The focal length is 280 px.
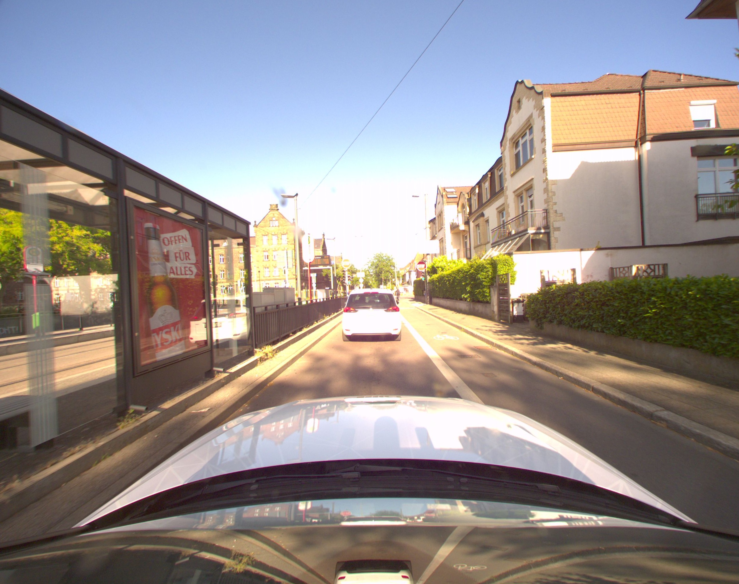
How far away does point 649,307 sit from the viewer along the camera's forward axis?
4.63m

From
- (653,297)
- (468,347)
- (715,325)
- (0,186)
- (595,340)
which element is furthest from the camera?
(468,347)

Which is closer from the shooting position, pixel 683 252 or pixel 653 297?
pixel 653 297

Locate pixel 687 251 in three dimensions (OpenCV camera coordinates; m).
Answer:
(12.51, -1.55, 11.06)

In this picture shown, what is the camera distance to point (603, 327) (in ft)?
18.8

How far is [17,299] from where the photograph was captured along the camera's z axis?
69963 mm

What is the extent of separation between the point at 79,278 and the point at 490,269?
3133 centimetres

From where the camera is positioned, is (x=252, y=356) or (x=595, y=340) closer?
(x=252, y=356)

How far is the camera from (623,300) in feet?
16.8

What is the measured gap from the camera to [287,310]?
774 cm

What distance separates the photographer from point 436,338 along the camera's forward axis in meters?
8.89

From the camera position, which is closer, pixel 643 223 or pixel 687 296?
pixel 687 296

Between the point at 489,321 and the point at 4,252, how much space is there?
28.9 m

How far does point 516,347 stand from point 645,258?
9.04 m

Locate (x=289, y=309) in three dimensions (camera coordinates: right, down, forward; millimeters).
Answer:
(-2435, 539, 7939)

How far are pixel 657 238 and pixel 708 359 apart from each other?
1438 centimetres

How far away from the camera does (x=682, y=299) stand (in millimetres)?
4107

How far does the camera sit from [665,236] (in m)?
14.0

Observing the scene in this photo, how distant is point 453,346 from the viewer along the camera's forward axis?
24.7ft

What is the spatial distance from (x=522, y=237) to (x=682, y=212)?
24.6ft

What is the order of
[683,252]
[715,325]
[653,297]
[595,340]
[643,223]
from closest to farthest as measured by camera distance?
[715,325]
[653,297]
[595,340]
[683,252]
[643,223]

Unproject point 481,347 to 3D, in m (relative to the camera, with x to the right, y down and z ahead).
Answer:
(2.85, 1.51, 7.42)

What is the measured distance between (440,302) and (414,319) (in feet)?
25.8
